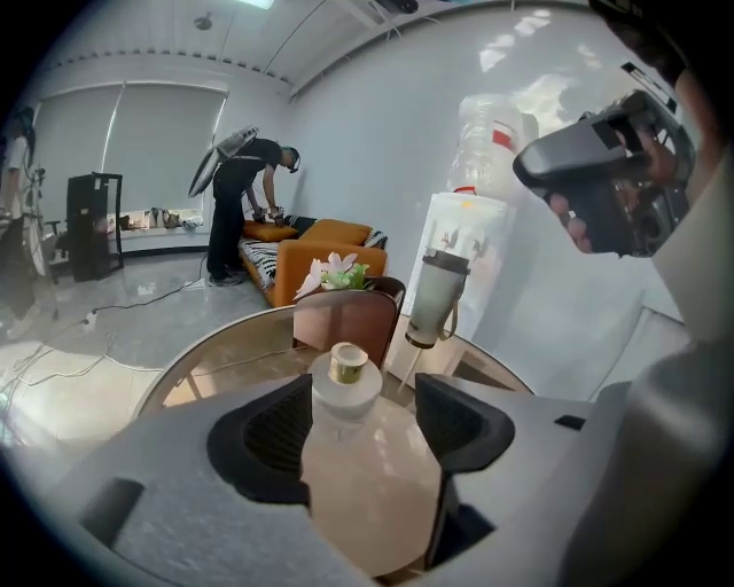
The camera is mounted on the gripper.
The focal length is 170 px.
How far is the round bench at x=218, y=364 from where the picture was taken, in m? About 0.232 m.
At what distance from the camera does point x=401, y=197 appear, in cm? About 100.5 cm.
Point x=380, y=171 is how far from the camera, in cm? About 108.0 cm.
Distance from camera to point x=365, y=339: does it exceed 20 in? No.
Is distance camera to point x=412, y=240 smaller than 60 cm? No.
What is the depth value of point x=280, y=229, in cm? About 152.8 cm.
